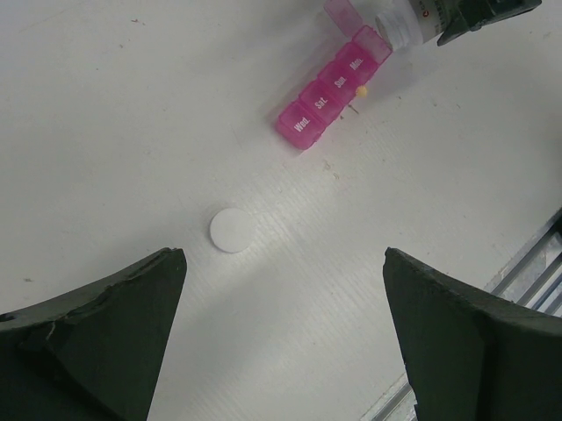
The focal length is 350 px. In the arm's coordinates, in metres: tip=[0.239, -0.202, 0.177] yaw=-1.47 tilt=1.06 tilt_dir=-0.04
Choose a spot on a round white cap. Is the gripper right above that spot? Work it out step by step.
Round white cap: pixel (230, 231)
Spot straight below the gripper: (239, 263)
Gap right in the picture ≈ -0.008 m
Gap up in the picture ≈ 0.027 m
Picture right, in the arm's axes = (cos(yaw), sin(yaw)) = (cos(-1.47), sin(-1.47)) = (0.101, -0.995)
Picture up, in the arm's axes = (-sin(yaw), cos(yaw)) = (0.995, 0.101)
Move = gap right × picture right + gap up × picture up = -0.008 × (0.101, -0.995) + 0.027 × (0.995, 0.101) = (0.026, 0.011) m
New position = tip + move = (0.239, -0.202) + (0.026, 0.011) = (0.265, -0.191) m
Length of the move = √(0.026² + 0.011²) = 0.028 m
Lined up (within 0.02 m)? 0.028 ≥ 0.02, so no
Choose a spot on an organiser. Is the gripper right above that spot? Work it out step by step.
Organiser: pixel (335, 88)
Spot straight below the gripper: (239, 263)
Gap right in the picture ≈ 0.081 m
Gap up in the picture ≈ 0.162 m
Picture right, in the arm's axes = (cos(yaw), sin(yaw)) = (cos(-1.47), sin(-1.47)) = (0.101, -0.995)
Picture up, in the arm's axes = (-sin(yaw), cos(yaw)) = (0.995, 0.101)
Move = gap right × picture right + gap up × picture up = 0.081 × (0.101, -0.995) + 0.162 × (0.995, 0.101) = (0.169, -0.064) m
New position = tip + move = (0.239, -0.202) + (0.169, -0.064) = (0.408, -0.266) m
Length of the move = √(0.169² + (-0.064)²) = 0.181 m
Lined up (within 0.02 m)? 0.181 ≥ 0.02, so no
